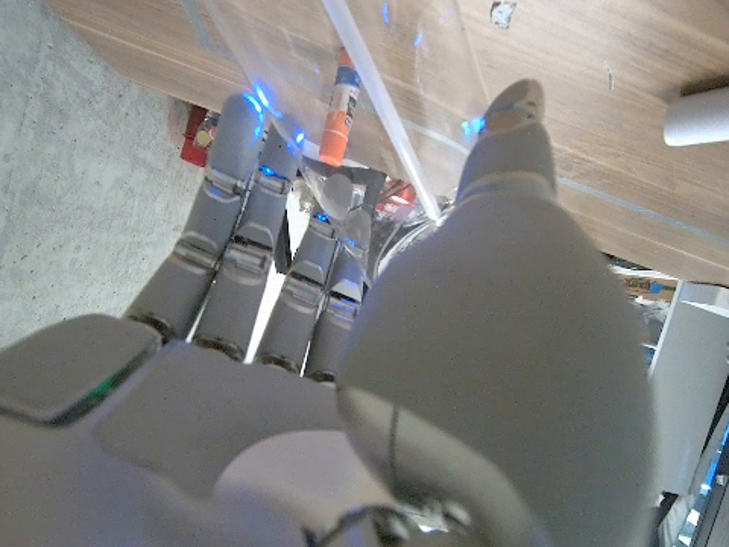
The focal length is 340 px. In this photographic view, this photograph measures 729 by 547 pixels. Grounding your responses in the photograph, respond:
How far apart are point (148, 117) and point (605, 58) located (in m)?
0.841

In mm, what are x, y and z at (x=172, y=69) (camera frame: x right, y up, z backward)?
(-295, 288, -499)

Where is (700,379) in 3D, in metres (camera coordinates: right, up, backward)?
(1.659, -0.488, -1.805)

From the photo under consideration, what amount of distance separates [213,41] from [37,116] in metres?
0.290

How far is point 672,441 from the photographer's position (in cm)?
181.0

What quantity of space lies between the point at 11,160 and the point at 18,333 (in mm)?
264

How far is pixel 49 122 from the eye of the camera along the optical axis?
0.466 m

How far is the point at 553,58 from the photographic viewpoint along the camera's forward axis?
280 millimetres

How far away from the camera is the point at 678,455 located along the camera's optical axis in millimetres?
1827

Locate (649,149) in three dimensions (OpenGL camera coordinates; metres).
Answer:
(0.287, 0.116, -0.370)

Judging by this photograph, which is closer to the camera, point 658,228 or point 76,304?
point 658,228

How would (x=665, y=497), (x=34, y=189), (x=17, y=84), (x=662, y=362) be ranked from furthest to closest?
(x=665, y=497) > (x=662, y=362) > (x=34, y=189) > (x=17, y=84)

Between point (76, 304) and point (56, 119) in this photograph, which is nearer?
point (56, 119)

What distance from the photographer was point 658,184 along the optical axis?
1.427 feet

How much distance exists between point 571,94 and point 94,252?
0.830m

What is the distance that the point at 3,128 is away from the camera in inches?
15.65

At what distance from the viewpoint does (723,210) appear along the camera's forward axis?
45.6 cm

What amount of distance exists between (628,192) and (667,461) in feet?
6.667

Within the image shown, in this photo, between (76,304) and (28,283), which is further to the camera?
(76,304)

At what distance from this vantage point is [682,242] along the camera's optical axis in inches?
23.92

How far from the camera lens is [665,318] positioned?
1.856 m

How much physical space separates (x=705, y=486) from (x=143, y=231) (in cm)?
278.3

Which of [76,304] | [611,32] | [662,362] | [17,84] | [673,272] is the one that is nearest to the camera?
[611,32]
